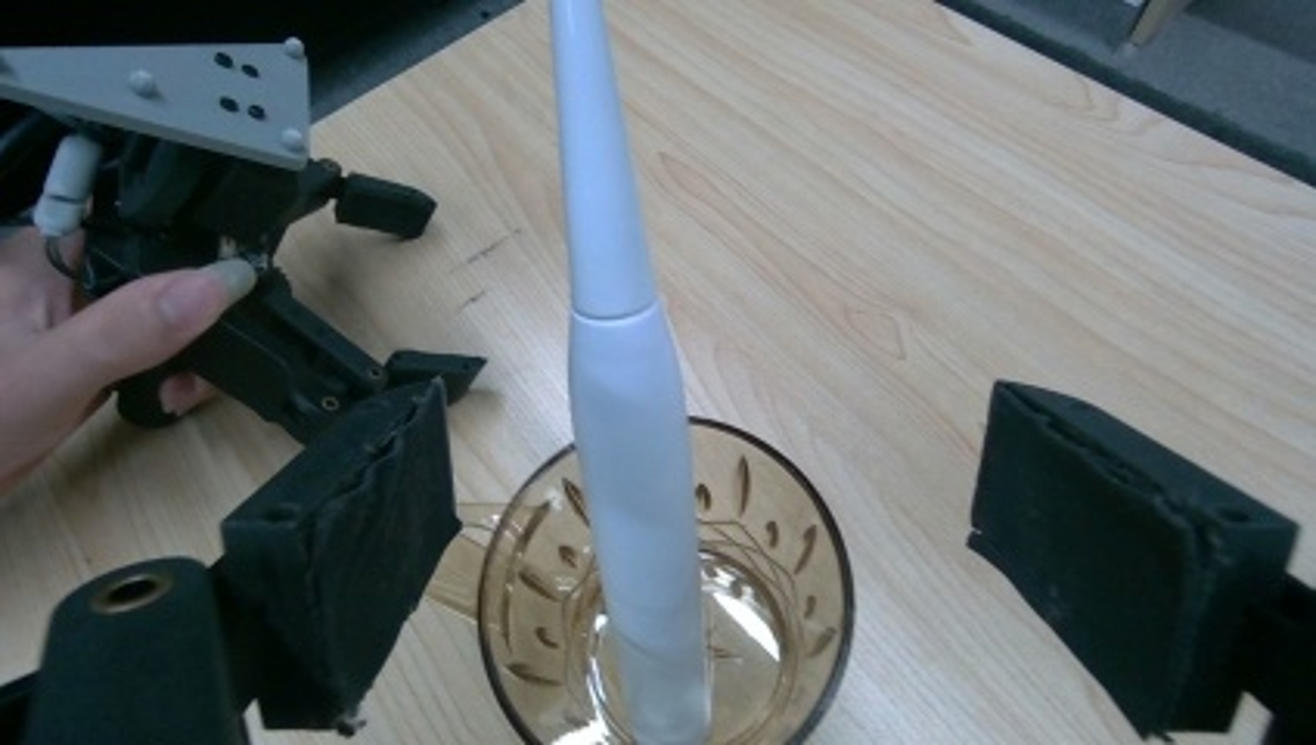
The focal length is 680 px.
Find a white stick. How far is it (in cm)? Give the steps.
Position in the image: (628, 392)
Opposite edges: (570, 380), (677, 364)
Size in the image = sqrt((677 - 570)^2 + (380 - 364)^2) = 108 px
True size ≈ 2.0 cm
Distance from the camera = focal length * true size / size in the image = 680 * 2.0 / 108 = 12.6 cm
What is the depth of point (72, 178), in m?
0.195
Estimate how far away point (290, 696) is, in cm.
6.7
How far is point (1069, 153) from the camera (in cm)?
31.1
